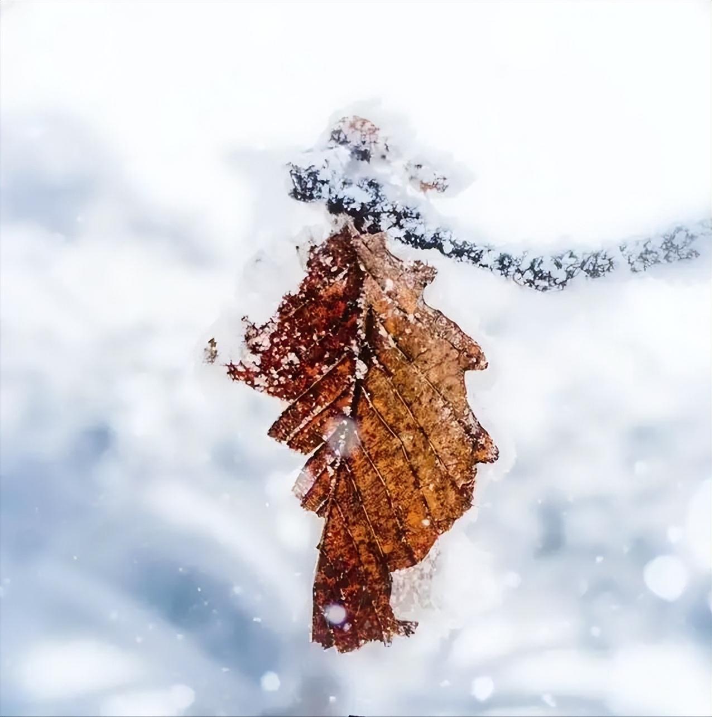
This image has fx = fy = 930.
[request] What is the depth value of the golden brown leaf half?
[reply] 18.0 centimeters
[request] does the surface at (x=305, y=140) sit further than 40 centimeters away from the lens
[reply] No
[request] How far apart, point to point, are the surface at (x=227, y=579) and the golden brown leaf half @ (x=368, y=424)?
[reply] 5.0 centimeters
[request] Would you say the surface at (x=227, y=579) lies more than 40 centimeters from where the camera is?
[reply] No
[request] What distance separates the surface at (x=628, y=214) from the surface at (x=305, y=140)?
[reply] 6.7 centimeters
[request] How far back from the lens is the surface at (x=99, y=572)?
[reply] 19.9 centimeters
[request] The surface at (x=628, y=214) closer than 10 centimeters to the lens?
[reply] No
